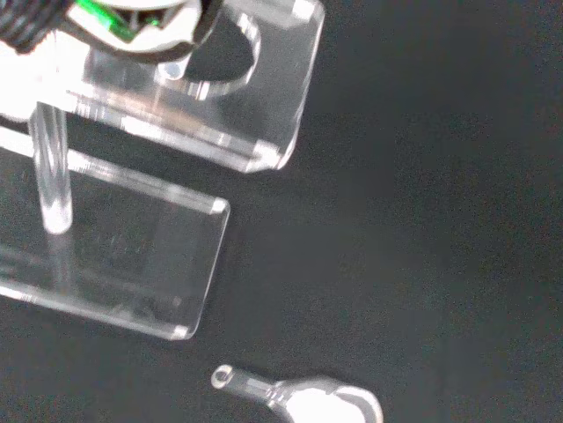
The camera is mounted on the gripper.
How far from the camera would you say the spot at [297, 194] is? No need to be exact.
0.40 metres
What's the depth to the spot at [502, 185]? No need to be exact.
0.47 metres
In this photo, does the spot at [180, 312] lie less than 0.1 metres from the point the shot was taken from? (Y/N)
N
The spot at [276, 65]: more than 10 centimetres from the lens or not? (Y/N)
Y
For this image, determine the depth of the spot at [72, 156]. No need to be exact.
0.36 metres
